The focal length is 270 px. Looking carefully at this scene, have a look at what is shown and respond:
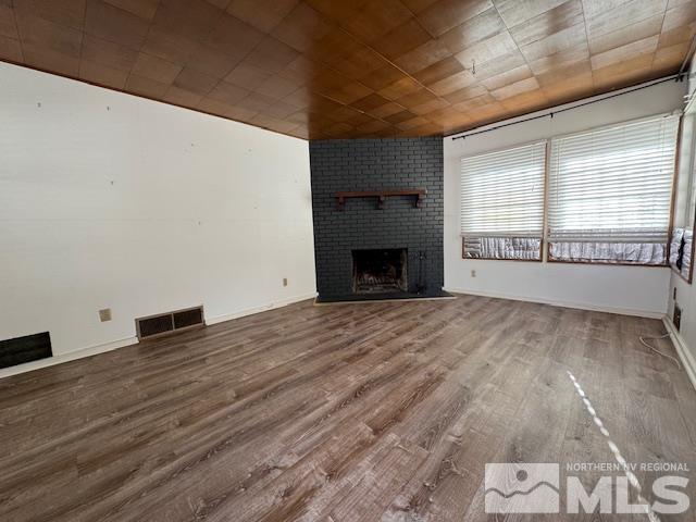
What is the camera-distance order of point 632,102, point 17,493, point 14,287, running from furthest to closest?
1. point 632,102
2. point 14,287
3. point 17,493

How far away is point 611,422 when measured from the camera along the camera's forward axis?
1.50 metres

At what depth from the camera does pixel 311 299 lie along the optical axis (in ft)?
14.7

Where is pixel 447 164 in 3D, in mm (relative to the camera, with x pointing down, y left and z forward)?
(-1622, -1677, 4496)

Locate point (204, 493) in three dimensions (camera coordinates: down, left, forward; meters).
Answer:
(1.01, 0.62, 1.16)

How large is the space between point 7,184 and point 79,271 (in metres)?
0.86

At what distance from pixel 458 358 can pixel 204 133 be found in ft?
12.5

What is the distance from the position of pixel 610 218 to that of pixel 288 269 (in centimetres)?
430

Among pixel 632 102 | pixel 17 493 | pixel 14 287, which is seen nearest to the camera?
pixel 17 493

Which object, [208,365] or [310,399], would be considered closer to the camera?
[310,399]

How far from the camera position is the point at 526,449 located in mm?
1325

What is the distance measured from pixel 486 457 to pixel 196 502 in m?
1.32

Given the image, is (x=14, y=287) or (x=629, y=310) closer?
(x=14, y=287)

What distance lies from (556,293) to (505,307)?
722 mm

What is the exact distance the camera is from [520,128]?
3797 millimetres

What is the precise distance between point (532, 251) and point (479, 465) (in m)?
3.50

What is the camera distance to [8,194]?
2.24 meters

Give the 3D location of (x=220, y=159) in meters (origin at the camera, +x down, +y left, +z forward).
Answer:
(-1.33, 1.67, 3.48)

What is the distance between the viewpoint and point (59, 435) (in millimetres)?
1578

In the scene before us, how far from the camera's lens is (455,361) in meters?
2.22

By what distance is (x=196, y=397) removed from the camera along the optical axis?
6.18 feet

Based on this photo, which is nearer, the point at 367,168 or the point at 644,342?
the point at 644,342

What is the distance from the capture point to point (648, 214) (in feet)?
9.81
